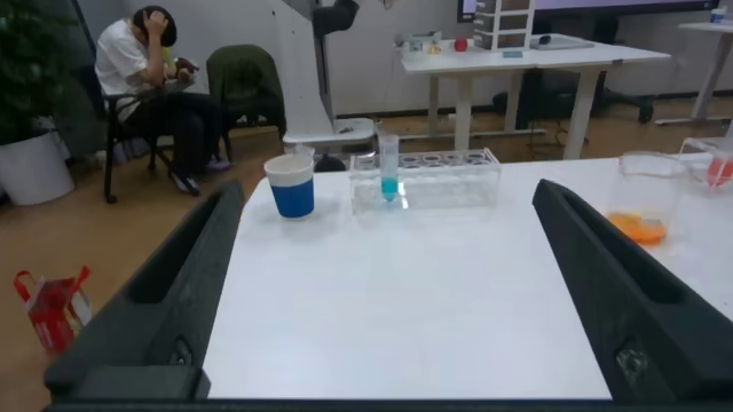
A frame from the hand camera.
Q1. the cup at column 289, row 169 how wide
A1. Around 6.3 cm, I'd say.

